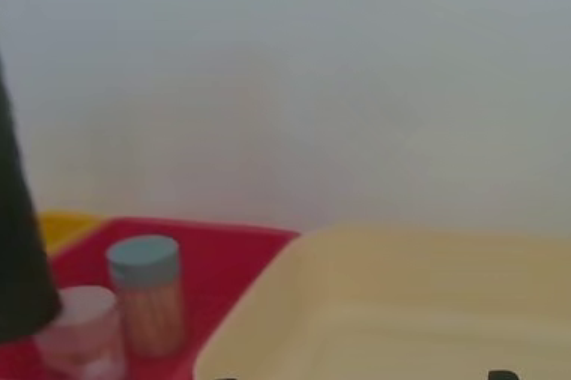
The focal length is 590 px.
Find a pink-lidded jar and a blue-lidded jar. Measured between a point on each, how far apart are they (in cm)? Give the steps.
Pink-lidded jar: at (84, 335), depth ≈ 36.0 cm
Blue-lidded jar: at (143, 293), depth ≈ 41.4 cm
Difference in the image plane ≈ 2.9 cm
Depth difference = 41.4 − 36.0 = 5.4 cm
Total distance = √(difference in the image plane² + depth difference²) = √(2.9² + 5.4²) = 6.1 cm
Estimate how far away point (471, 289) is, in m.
0.48
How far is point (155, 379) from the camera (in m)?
0.42
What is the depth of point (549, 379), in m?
0.41
